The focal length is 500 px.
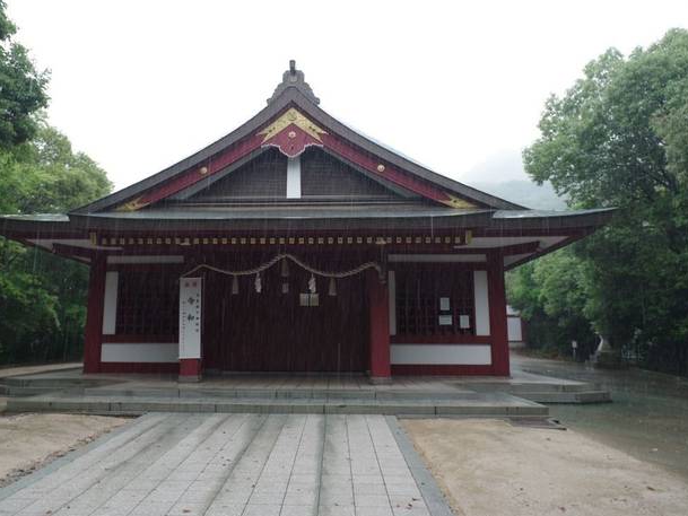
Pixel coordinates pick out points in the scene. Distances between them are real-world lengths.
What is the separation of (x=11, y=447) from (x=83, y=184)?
17694mm

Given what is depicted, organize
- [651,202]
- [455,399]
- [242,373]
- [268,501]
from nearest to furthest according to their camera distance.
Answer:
[268,501]
[455,399]
[242,373]
[651,202]

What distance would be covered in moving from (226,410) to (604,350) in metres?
18.8

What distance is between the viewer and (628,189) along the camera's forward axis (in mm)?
18169

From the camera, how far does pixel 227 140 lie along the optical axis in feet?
36.8

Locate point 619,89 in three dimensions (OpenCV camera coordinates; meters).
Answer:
(8.96, -5.52, 17.11)

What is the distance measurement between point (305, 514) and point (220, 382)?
6334 millimetres

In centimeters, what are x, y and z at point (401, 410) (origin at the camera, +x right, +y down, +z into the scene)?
(92, 249, 842)

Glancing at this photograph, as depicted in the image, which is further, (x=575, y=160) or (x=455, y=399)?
(x=575, y=160)

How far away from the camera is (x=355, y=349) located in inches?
474

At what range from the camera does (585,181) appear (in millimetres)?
18954

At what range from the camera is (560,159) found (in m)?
19.3

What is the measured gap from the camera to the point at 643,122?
662 inches

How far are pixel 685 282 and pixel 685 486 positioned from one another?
40.8 ft

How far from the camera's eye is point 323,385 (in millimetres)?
9744

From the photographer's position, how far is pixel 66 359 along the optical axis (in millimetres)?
23187

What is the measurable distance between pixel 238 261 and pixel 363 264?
9.26 ft

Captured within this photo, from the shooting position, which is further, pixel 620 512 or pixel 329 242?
pixel 329 242

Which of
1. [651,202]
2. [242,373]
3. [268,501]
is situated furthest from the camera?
[651,202]

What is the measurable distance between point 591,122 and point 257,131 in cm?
1232

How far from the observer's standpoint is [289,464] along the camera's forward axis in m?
5.52

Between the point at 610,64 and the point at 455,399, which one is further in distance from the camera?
the point at 610,64

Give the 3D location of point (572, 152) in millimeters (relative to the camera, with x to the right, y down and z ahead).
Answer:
(8022, -3735, 18439)
